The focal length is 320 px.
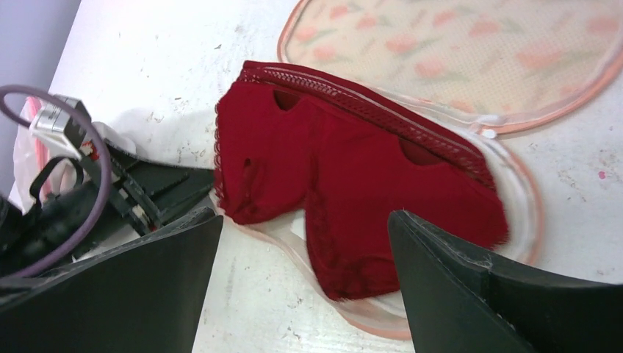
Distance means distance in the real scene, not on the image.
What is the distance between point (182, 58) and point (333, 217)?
0.37 meters

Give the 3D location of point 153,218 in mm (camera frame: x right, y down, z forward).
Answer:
(-146, 40, 296)

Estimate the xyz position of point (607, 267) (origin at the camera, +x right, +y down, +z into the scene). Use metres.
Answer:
(0.191, 0.058, 0.202)

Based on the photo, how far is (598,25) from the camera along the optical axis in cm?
24.7

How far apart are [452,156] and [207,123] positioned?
0.970 ft

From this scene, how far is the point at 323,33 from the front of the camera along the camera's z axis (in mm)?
368

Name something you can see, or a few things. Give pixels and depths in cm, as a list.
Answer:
- bra [353,177]: 25.3 cm
- bag [470,51]: 28.5 cm

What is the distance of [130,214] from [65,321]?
250 millimetres

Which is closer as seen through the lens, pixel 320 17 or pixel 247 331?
pixel 247 331

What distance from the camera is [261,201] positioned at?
288 mm

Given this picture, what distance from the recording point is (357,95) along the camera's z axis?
0.833 feet

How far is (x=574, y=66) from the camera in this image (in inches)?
9.63

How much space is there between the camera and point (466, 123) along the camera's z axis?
26.7 cm

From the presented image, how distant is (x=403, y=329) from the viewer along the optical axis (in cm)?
23.9

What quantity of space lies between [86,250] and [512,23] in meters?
0.42

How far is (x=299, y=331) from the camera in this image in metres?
0.28

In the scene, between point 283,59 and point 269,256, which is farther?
point 283,59

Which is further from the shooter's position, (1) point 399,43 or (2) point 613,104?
(1) point 399,43
